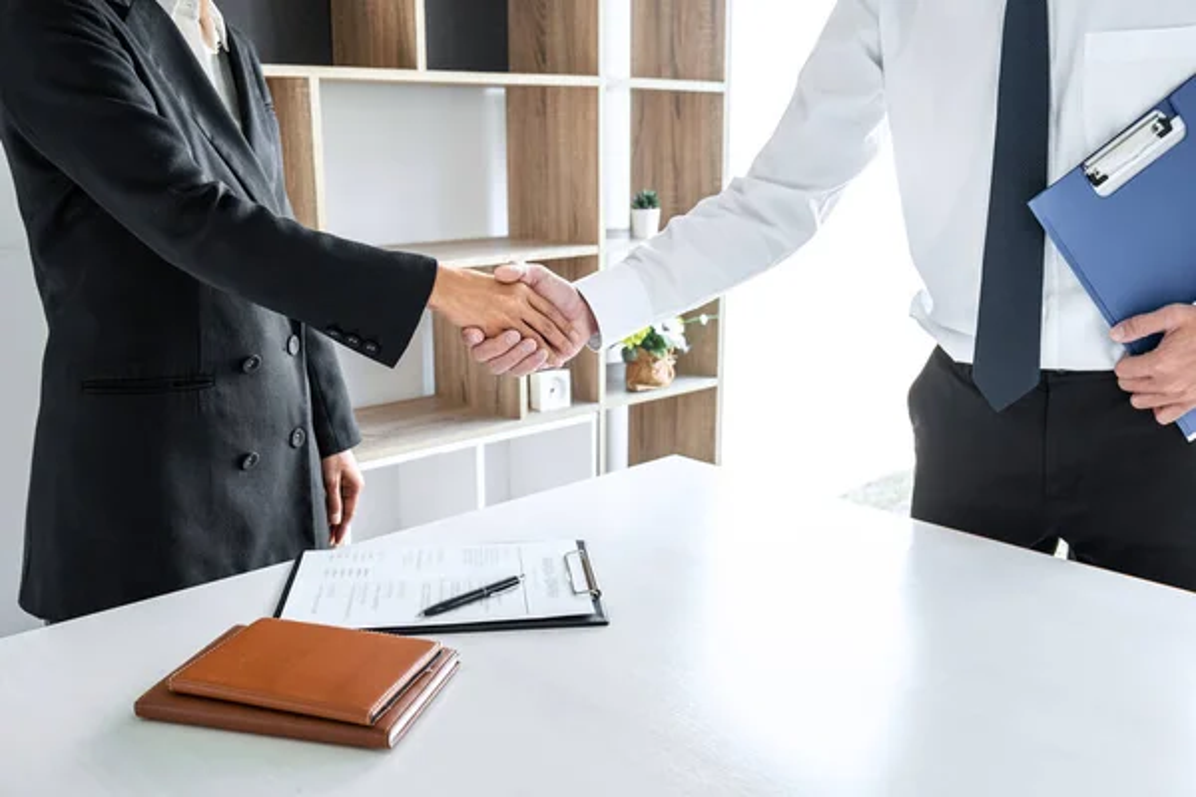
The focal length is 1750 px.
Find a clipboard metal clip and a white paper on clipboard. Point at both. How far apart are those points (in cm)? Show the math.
Clipboard metal clip: pixel (1133, 152), depth ≈ 170.4 cm
White paper on clipboard: pixel (439, 580), depth ≈ 162.0 cm
Offset across the image ≈ 78.1 cm
Depth offset = 170.4 - 162.0 = 8.4 cm
Straight-line distance = √(offset across the image² + depth offset²) = √(78.1² + 8.4²) = 78.6 cm
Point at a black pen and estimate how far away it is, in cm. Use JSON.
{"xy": [473, 596], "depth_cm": 157.3}
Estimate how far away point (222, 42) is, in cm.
209.0
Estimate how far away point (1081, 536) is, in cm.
182.3
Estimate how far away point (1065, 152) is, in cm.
182.8
